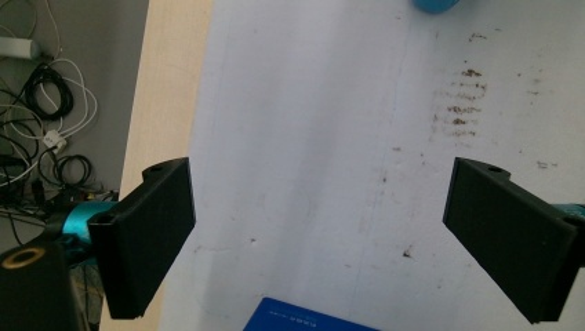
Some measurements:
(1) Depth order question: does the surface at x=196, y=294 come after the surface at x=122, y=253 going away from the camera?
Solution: Yes.
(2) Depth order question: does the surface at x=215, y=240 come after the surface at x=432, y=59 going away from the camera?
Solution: Yes.
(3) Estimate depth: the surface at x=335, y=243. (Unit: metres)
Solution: About 0.305 m.
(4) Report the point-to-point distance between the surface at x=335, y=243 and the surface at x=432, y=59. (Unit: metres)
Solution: About 0.201 m.
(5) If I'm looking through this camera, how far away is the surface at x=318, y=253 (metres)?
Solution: About 0.309 m.
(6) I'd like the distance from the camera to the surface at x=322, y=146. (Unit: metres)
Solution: About 0.304 m.
